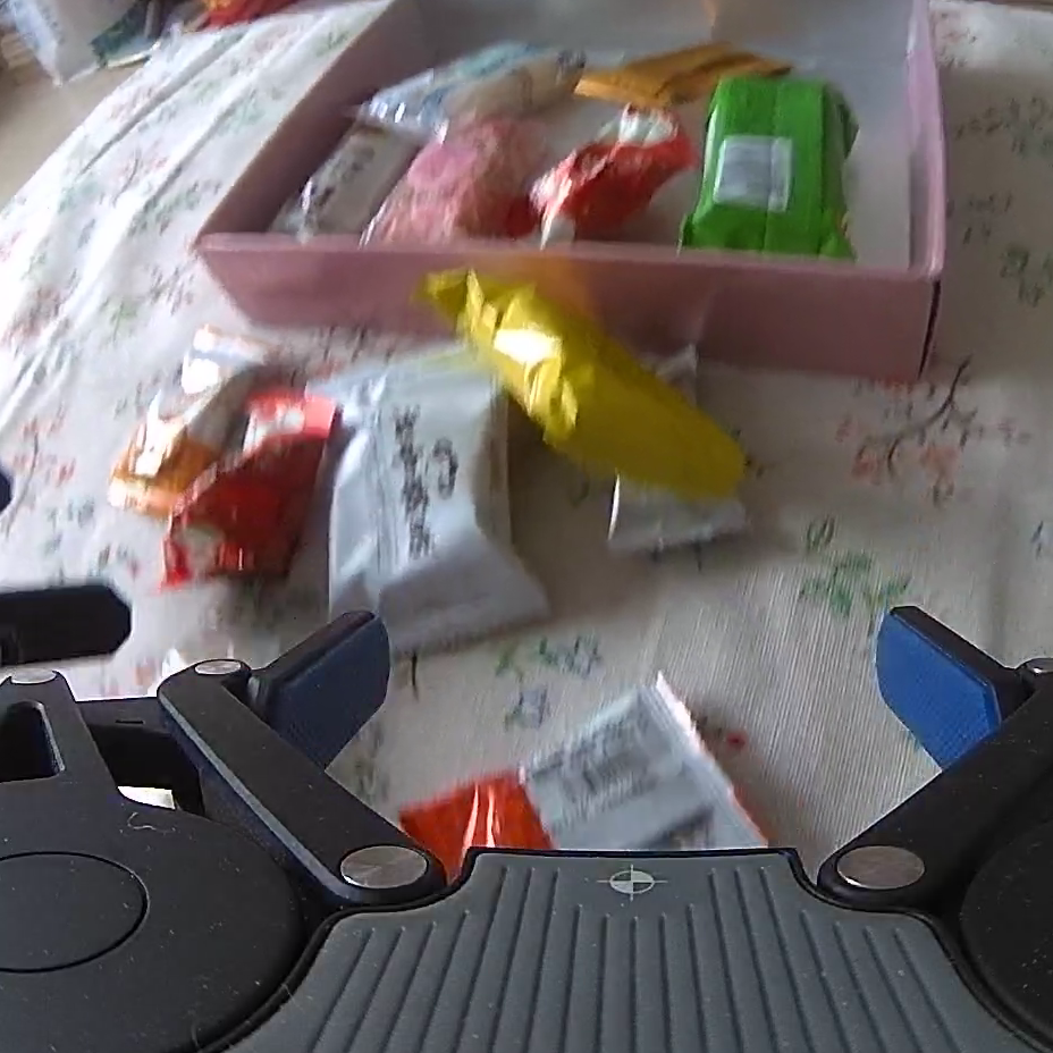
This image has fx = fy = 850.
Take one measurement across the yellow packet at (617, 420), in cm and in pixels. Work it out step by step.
Physical size ≈ 9.0 cm
Edge pixels: (450, 273), (711, 503)
Size in pixels = sqrt((711 - 450)^2 + (503 - 273)^2) = 348 px
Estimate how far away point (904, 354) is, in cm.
23.3
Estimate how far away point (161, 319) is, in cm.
31.9
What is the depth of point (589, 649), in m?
0.209
